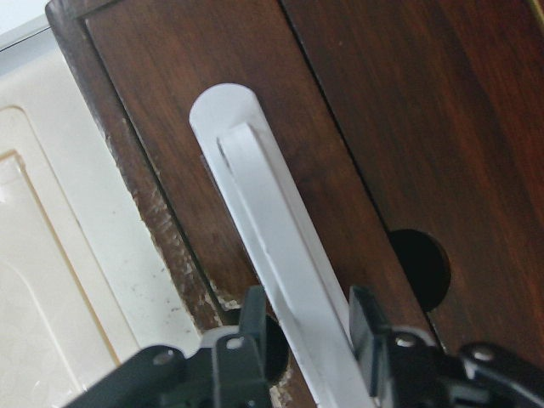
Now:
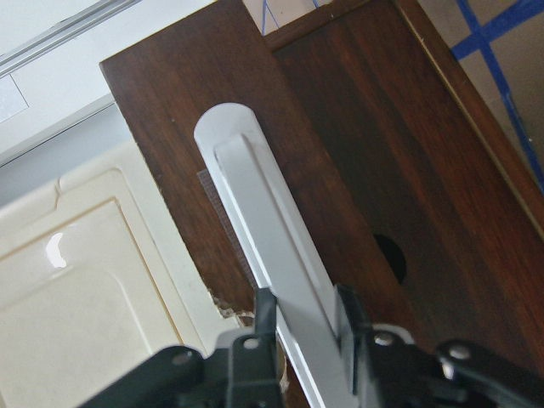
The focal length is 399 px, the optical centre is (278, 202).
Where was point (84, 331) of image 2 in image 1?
out of view
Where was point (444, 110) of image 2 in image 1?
[528, 48]
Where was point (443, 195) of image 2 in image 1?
[513, 177]
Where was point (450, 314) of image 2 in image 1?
[505, 343]
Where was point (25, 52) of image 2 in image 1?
out of view
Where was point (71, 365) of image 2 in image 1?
out of view
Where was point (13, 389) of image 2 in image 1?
out of view
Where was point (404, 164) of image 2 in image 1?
[461, 126]
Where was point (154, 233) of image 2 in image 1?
[78, 210]
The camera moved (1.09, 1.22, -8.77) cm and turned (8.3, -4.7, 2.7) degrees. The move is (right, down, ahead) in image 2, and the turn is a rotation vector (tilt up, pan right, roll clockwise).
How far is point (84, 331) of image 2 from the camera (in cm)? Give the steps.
In image 1: out of view, so can't triangulate
Depth ~ 26.7 cm
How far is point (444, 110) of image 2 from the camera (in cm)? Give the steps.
In image 1: (528, 48)
Lens distortion: small
Without the rotation = (528, 48) rotated by (-8.3, 4.7, -2.7) degrees = (556, 93)
Disparity in x = 556 - 444 = 112 px
Pixels from centre = 556 - 278 = 278 px
Depth = (focal length * move right - pixels from centre * move ahead) / disparity = (399 * 1.09 - 278 * (-8.77)) / 112 = (434.91 - (-2438.06)) / 112 = 2872.97 / 112 = 25.7 cm
